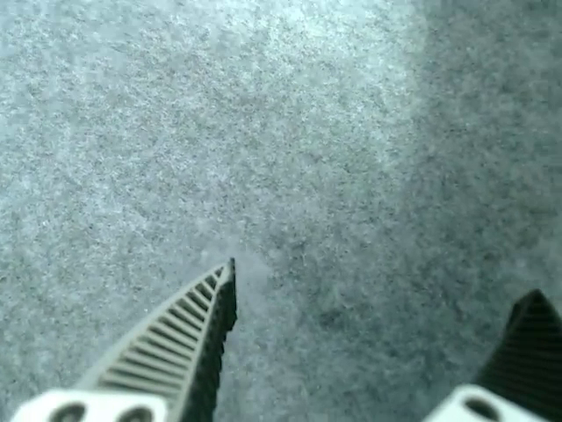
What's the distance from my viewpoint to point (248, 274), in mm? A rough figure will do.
173 mm

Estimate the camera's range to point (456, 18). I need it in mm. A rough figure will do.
187 mm

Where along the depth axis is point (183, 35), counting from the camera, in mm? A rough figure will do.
189 mm

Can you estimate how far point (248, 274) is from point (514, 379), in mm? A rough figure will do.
111 mm

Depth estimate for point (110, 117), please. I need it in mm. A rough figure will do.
184 mm

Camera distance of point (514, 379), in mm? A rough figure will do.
81 mm

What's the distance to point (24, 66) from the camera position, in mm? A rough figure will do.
189 mm

